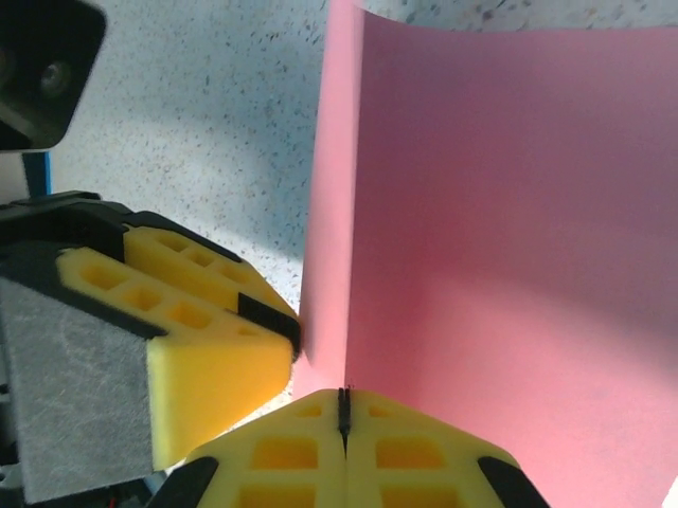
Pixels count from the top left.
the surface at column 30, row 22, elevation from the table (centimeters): 10.2
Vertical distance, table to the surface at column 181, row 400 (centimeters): 8.6
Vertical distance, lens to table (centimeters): 12.5
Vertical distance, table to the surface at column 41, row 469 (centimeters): 10.9
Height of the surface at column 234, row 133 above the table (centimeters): 0.0
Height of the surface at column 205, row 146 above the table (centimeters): 0.0
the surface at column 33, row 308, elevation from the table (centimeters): 11.0
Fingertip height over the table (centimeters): 6.1
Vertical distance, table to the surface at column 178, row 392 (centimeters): 8.7
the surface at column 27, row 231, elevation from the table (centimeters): 10.4
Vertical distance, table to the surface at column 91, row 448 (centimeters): 10.1
